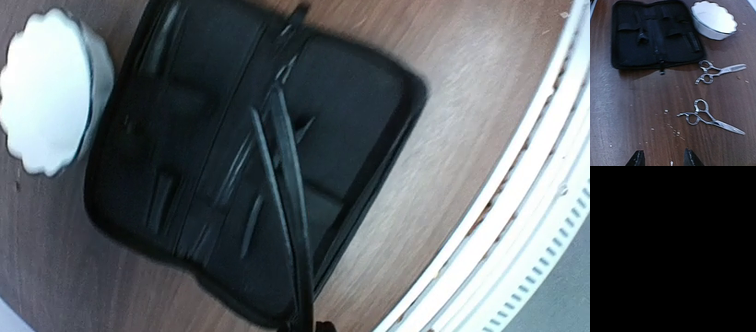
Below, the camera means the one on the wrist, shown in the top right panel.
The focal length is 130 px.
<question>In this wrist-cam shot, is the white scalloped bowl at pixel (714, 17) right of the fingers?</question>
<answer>Yes</answer>
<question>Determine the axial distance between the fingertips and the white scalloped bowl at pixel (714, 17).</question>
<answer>That'd be 13.5 in.</answer>
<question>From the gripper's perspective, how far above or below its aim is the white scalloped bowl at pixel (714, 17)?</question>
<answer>5.6 in up relative to the gripper axis.</answer>
